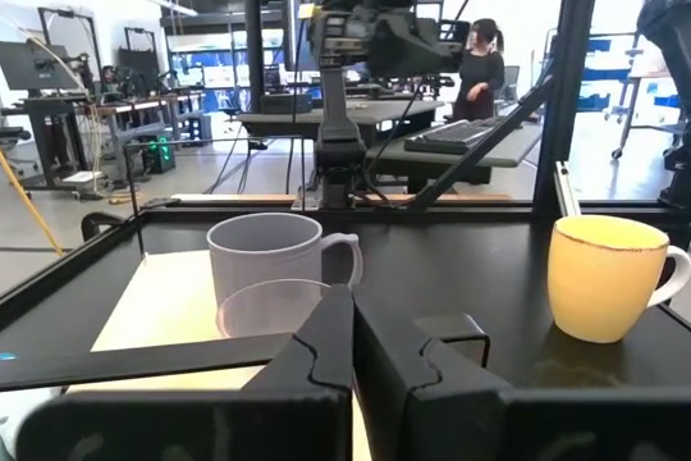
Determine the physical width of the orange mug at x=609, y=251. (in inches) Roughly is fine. 5 inches
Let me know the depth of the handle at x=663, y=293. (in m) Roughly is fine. 0.39 meters
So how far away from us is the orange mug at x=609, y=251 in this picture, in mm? 346 millimeters
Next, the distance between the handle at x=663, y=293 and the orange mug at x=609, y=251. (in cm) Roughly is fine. 11 centimeters
